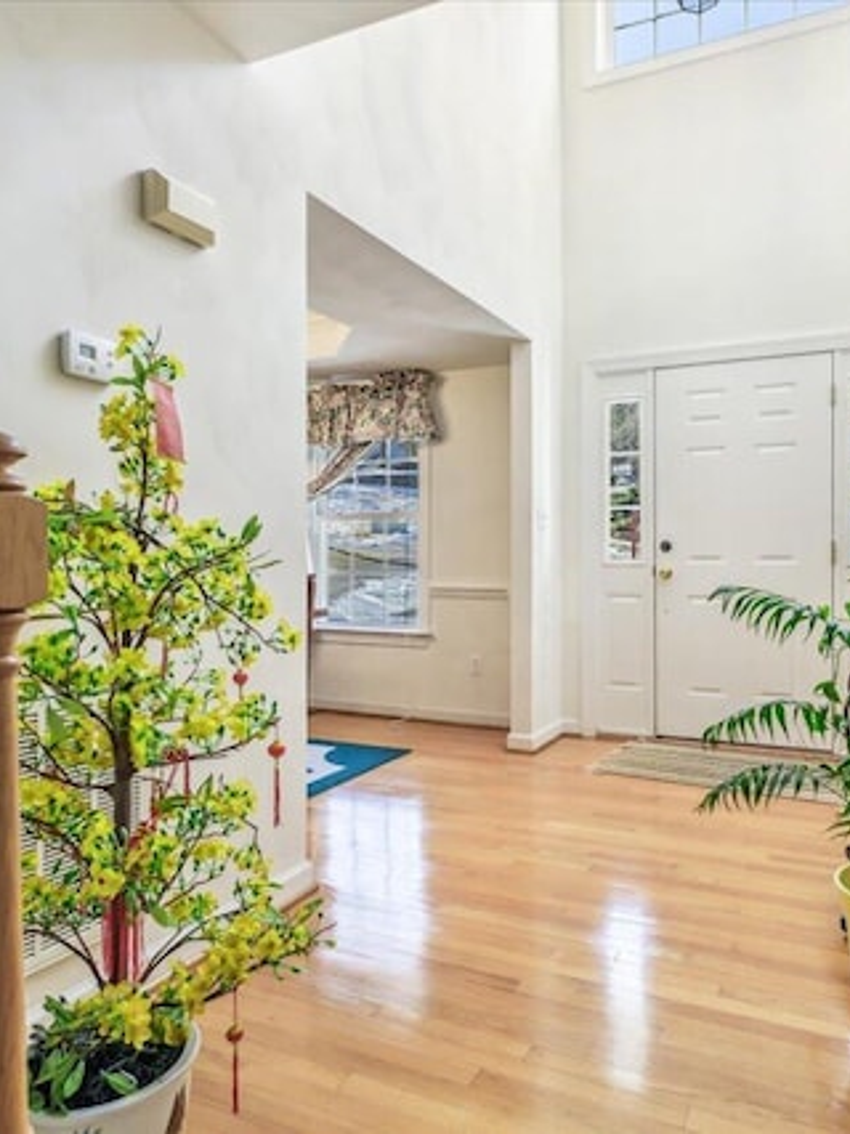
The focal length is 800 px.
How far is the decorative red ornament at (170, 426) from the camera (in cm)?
169.9
